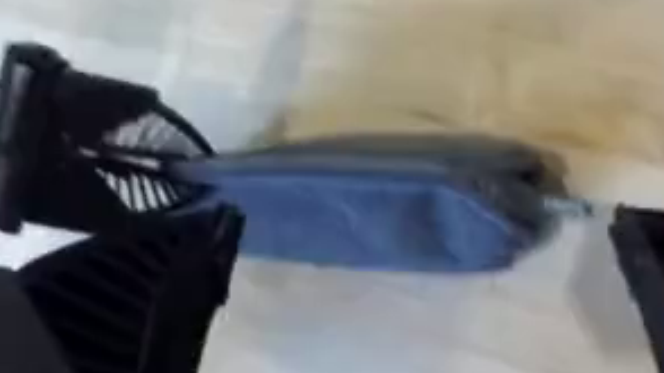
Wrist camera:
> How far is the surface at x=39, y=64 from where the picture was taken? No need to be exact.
0.45 m.
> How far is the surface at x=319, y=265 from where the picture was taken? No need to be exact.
0.55 m.
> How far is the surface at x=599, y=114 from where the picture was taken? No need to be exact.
0.48 m.
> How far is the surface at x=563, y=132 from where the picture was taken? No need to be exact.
0.49 m.
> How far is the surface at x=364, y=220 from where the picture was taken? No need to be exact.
0.47 m.
